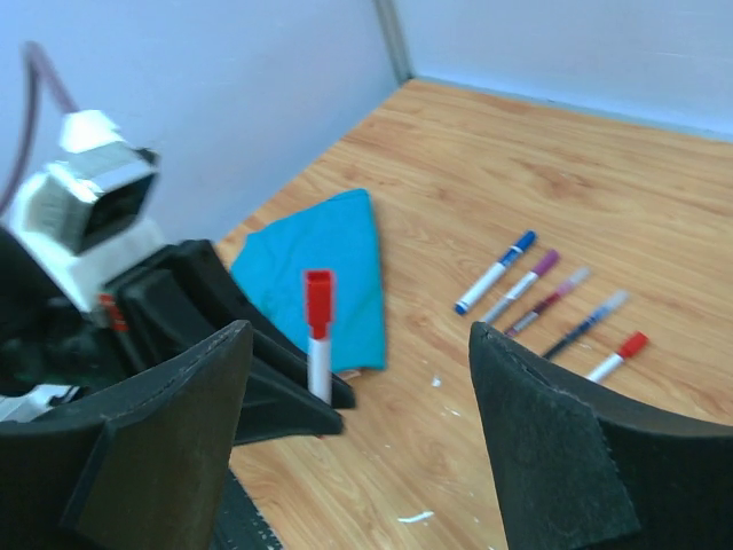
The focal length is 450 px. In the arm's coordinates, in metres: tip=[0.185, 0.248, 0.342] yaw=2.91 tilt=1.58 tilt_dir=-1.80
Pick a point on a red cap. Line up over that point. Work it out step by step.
Red cap: at (318, 280)
Going straight down, the gripper lands at: (470, 532)
Offset right in the image: about -0.019 m
Offset up in the image: about 0.042 m
Image right, in the arm's axes = (cos(yaw), sin(yaw)) = (cos(2.91), sin(2.91)) = (-0.973, 0.230)
Image up, in the arm's axes = (-sin(yaw), cos(yaw)) = (-0.230, -0.973)
Move = offset right * image right + offset up * image up = -0.019 * (-0.973, 0.230) + 0.042 * (-0.230, -0.973) = (0.009, -0.045) m
New position = tip + move = (0.185, 0.248) + (0.009, -0.045) = (0.194, 0.203) m
Length of the move = sqrt(0.009^2 + (-0.045)^2) = 0.046 m
Lined up already (within 0.02 m)? 0.046 >= 0.02, so no
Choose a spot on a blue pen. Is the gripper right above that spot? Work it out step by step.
Blue pen: at (495, 272)
Going straight down, the gripper lands at: (470, 532)
Offset right in the image: about 0.073 m
Offset up in the image: about 0.272 m
Image right, in the arm's axes = (cos(yaw), sin(yaw)) = (cos(2.91), sin(2.91)) = (-0.973, 0.230)
Image up, in the arm's axes = (-sin(yaw), cos(yaw)) = (-0.230, -0.973)
Move = offset right * image right + offset up * image up = 0.073 * (-0.973, 0.230) + 0.272 * (-0.230, -0.973) = (-0.134, -0.248) m
New position = tip + move = (0.185, 0.248) + (-0.134, -0.248) = (0.051, 0.000) m
Length of the move = sqrt((-0.134)^2 + (-0.248)^2) = 0.282 m
Lined up (within 0.02 m)? 0.282 >= 0.02, so no
